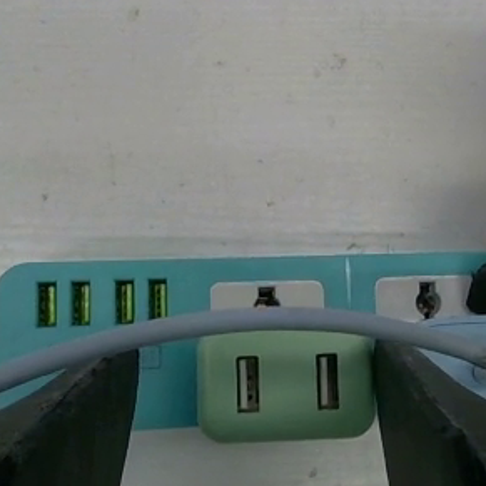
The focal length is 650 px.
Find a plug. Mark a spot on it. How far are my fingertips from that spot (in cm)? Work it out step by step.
Where the fingertips would meet: pixel (257, 348), depth ≈ 14.8 cm
Plug: pixel (269, 386), depth ≈ 14.2 cm
Forward = object depth - fingertip depth = 14.2 - 14.8 = -0.6 cm
Right of the fingertips ≈ 0.3 cm
Down from the fingertips ≈ 0.7 cm
Total distance = √(forward² + right² + down²) = √((-0.6)² + 0.3² + 0.7²) = 1.0 cm
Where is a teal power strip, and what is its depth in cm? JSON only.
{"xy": [39, 298], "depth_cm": 18.3}
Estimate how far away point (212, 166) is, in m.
0.23
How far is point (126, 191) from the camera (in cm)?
22.1
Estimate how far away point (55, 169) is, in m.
0.22
